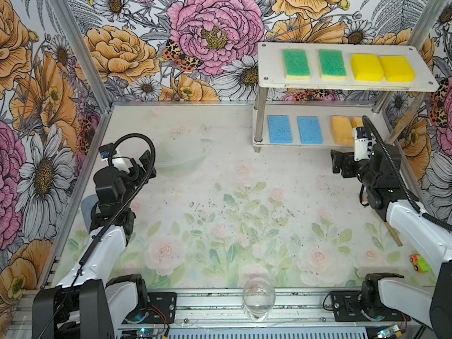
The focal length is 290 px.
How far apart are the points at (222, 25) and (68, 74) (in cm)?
56.5
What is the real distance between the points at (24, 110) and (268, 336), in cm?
86.9
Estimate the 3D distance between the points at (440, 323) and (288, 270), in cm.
41.8
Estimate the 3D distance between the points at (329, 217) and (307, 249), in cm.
13.2
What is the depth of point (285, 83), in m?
0.81
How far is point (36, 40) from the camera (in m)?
0.84
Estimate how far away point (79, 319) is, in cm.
46.8
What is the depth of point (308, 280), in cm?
80.4
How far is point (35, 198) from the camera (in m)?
0.83
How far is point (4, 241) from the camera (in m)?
0.71
